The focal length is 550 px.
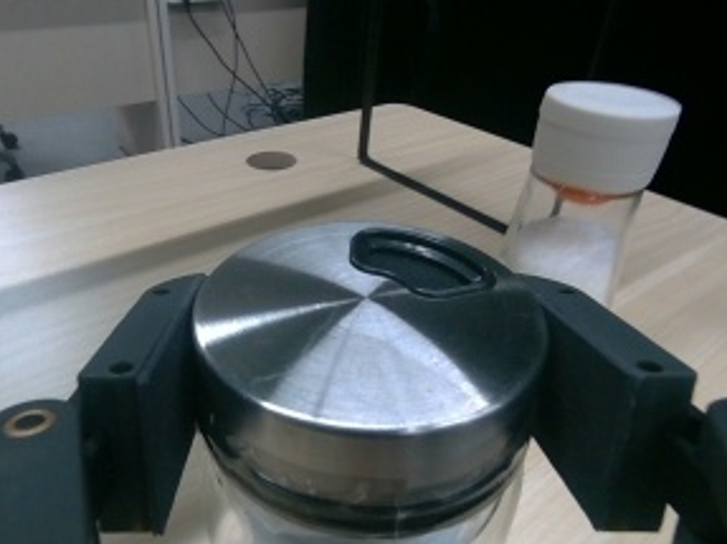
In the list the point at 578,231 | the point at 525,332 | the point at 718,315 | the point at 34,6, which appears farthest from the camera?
the point at 34,6

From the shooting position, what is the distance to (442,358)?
7.2 cm

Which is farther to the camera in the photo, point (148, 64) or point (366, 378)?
point (148, 64)

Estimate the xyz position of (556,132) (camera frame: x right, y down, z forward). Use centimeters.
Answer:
(9.2, -6.7, 27.4)

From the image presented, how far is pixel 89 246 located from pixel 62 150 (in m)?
1.969

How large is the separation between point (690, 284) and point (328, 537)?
1.441 ft

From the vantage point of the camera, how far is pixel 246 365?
0.229ft

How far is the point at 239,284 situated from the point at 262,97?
1.822m

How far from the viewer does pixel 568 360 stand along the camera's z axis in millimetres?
82

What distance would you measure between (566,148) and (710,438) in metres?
0.230

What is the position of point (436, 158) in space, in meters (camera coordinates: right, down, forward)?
(0.079, -0.125, 0.613)

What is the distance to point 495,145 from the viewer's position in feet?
2.151

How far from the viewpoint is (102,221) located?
17.38 inches

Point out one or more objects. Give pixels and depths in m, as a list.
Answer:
- steel-lidded jar [371,347]: 0.073 m

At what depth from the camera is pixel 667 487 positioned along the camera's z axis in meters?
0.071

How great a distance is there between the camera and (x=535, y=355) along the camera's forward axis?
7.5 cm

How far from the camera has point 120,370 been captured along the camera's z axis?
66 mm

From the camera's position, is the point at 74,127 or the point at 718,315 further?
the point at 74,127
